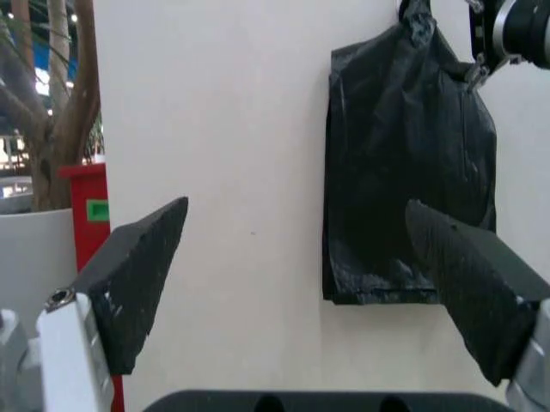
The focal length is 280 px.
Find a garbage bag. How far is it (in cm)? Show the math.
Location: (411, 135)
Endpoints: (327, 151), (495, 153)
Apparent span = √((495 - 327)² + (153 - 151)²) = 168 px
Real span ≈ 29.7 cm
Depth = focal length × real span / apparent span = 280 × 29.7 / 168 = 49.5 cm
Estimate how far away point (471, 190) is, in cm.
48.4
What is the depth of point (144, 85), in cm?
50.3
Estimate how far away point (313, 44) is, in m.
0.499
